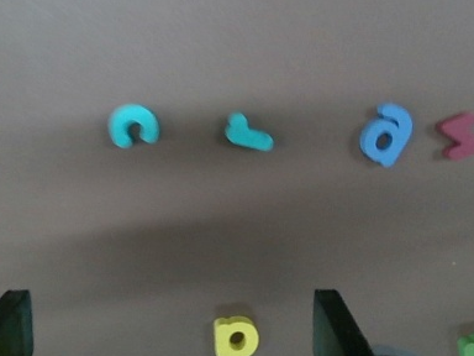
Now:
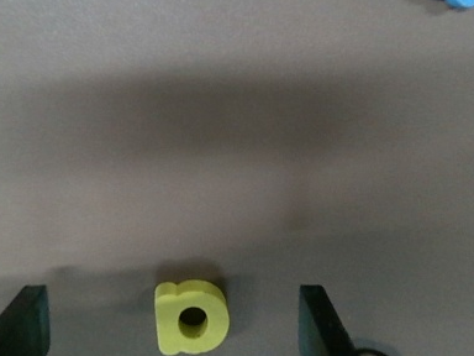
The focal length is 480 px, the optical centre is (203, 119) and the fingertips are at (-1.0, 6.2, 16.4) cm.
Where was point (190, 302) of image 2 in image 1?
[236, 329]
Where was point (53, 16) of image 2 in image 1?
[166, 174]
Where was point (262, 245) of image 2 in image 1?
[277, 295]
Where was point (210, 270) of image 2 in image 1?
[247, 309]
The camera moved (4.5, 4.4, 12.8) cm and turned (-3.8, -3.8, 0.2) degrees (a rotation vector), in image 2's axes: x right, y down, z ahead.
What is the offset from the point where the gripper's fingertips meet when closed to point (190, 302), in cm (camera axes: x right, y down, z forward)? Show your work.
In image 1: (236, 329)
Lens distortion: small
With the camera's turn undone = (236, 329) rotated by (3.8, 3.8, -0.2) degrees = (268, 293)
Shift in x = 268 − 190 = 78 px
Pixels from centre = 268 − 203 = 65 px
Depth = (focal length × move right − pixels from centre × move ahead) ÷ shift = (480 × 4.5 − 65 × 12.8) ÷ 78 = (2160 − 832) ÷ 78 = 1328 ÷ 78 = 17.0 cm
Right of the camera = (x − centre x) × depth ÷ focal length = (190 − 203) × 17.0 ÷ 480 = -0.5 cm
Down from the camera = (y − centre y) × depth ÷ focal length = (302 − 119) × 17.0 ÷ 480 = 6.5 cm
From the fingertips = (right, down, depth) − fingertips = (-0.5, 6.5, 17.0) − (-1.0, 6.2, 16.4) = (0.5, 0.3, 0.6) cm
Between the fingers? maybe
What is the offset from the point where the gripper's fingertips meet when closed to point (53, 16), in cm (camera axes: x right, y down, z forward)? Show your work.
In image 1: (166, 174)
Lens distortion: small
With the camera's turn undone = (166, 174) rotated by (3.8, 3.8, -0.2) degrees = (198, 142)
Shift in x = 198 − 53 = 145 px
Pixels from centre = 198 − 203 = -5 px
Depth = (focal length × move right − pixels from centre × move ahead) ÷ shift = (480 × 4.5 − (-5) × 12.8) ÷ 145 = (2160 − (-64)) ÷ 145 = 2224 ÷ 145 = 15.3 cm
Right of the camera = (x − centre x) × depth ÷ focal length = (53 − 203) × 15.3 ÷ 480 = -4.8 cm
Down from the camera = (y − centre y) × depth ÷ focal length = (16 − 119) × 15.3 ÷ 480 = -3.3 cm
From the fingertips = (right, down, depth) − fingertips = (-4.8, -3.3, 15.3) − (-1.0, 6.2, 16.4) = (-3.8, -9.5, -1.1) cm
Between the fingers? no
